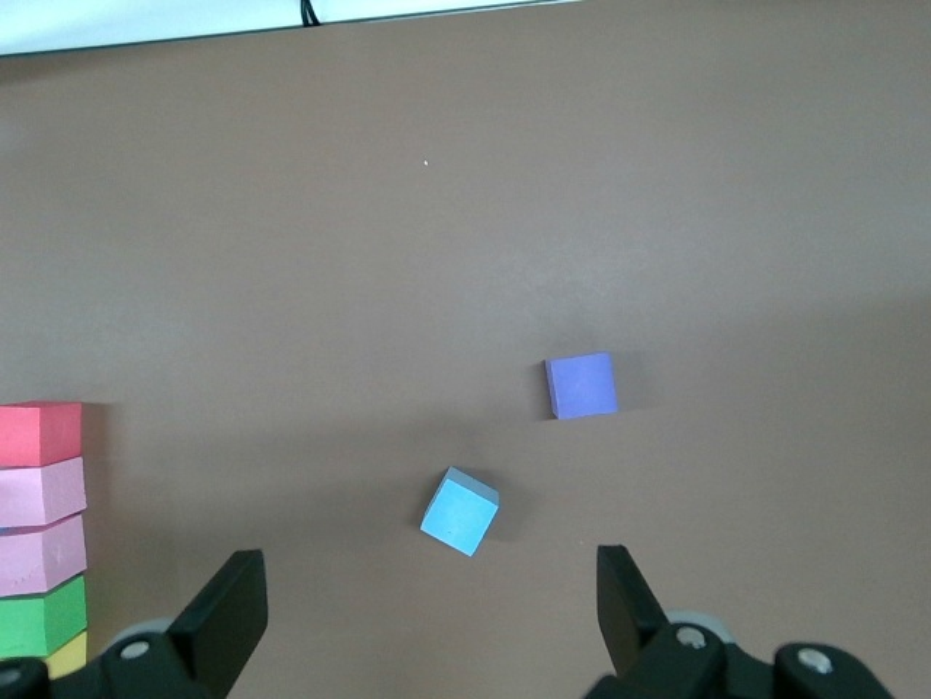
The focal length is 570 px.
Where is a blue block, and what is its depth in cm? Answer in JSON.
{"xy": [463, 506], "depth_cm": 56.6}
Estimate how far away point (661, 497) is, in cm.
61.8
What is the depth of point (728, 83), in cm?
61.0
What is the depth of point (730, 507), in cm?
61.6
